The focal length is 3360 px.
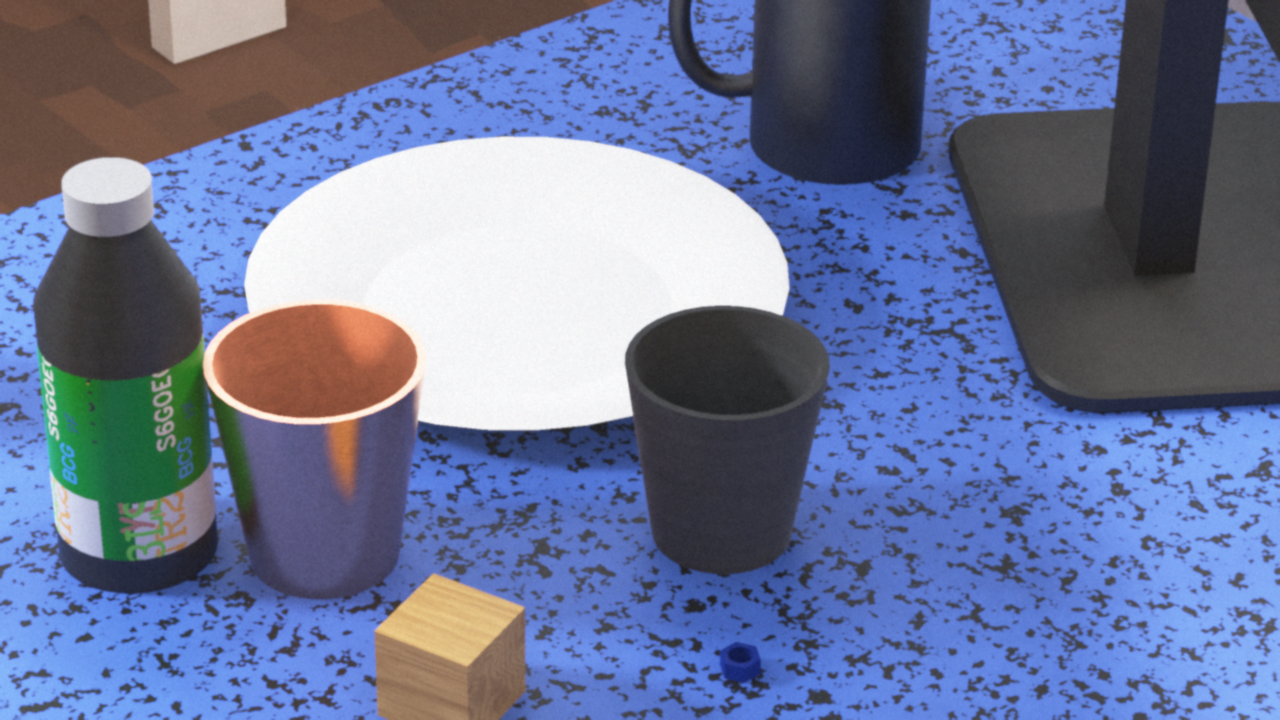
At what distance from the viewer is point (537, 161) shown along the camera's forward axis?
1.419m

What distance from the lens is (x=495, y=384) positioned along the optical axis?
130.1 cm

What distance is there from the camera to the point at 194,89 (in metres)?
2.896

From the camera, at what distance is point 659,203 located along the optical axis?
1.397 m

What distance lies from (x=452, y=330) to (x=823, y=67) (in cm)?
20.1

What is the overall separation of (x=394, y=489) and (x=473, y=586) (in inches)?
1.97

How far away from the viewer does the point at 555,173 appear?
141.5cm

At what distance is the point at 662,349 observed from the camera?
1213 millimetres

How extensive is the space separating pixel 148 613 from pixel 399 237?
25.3 centimetres

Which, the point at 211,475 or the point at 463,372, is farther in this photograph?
the point at 463,372

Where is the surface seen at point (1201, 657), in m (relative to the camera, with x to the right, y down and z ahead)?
(0.196, 0.104, 1.174)

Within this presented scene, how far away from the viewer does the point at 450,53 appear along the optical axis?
2.955 m

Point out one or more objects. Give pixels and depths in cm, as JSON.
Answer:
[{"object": "cup", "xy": [318, 470], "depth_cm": 115.3}, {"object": "bottle", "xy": [124, 390], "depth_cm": 114.7}]

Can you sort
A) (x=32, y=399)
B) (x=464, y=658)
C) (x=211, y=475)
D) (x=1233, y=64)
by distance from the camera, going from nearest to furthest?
(x=464, y=658) < (x=211, y=475) < (x=32, y=399) < (x=1233, y=64)

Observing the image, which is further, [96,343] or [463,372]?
[463,372]

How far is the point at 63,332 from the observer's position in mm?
1139

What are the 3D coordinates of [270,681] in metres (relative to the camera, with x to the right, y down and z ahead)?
(-0.127, 0.111, 1.157)

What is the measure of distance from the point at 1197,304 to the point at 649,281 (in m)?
0.220
